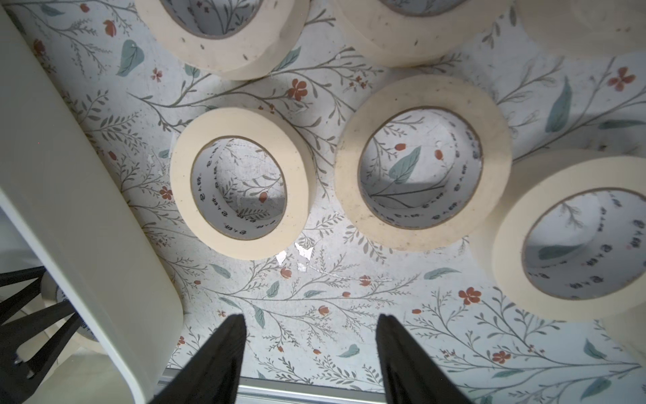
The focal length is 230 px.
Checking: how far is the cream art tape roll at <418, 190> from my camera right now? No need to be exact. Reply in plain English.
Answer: Somewhere near 20 cm.
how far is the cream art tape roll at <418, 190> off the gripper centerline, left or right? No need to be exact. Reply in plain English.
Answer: 9 cm right or so.
